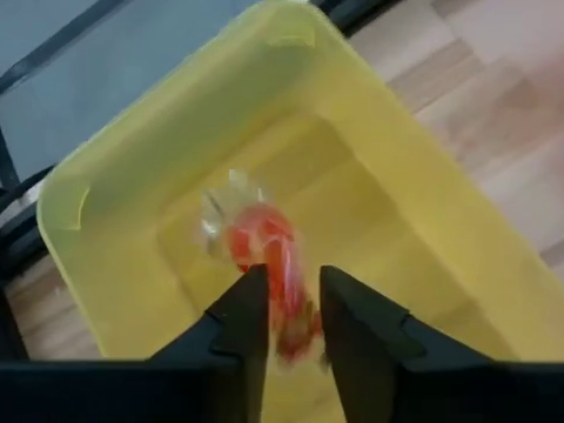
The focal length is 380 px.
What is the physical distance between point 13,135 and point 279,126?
4.662 feet

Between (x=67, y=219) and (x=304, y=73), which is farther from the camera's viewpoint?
(x=304, y=73)

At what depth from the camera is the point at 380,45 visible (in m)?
0.194

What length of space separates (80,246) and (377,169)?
136 millimetres

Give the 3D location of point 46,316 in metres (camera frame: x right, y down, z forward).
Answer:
(-0.132, 0.059, 0.204)

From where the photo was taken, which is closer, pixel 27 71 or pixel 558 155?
pixel 558 155

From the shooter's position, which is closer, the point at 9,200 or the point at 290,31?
the point at 290,31

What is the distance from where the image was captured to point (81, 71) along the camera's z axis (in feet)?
4.065

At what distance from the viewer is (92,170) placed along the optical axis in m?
0.150

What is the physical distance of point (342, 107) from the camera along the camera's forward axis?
19.2 cm

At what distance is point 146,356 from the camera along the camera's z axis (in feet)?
0.484

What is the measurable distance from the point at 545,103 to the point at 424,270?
92mm

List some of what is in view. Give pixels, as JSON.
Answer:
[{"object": "red wrapped candy", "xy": [260, 240]}]

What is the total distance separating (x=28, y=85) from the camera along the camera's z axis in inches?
50.23

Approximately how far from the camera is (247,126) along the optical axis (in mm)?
190

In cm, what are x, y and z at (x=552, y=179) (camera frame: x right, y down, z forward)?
(11.6, -1.4, 16.8)

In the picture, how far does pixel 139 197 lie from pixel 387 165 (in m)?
0.119

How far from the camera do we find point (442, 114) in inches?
7.16
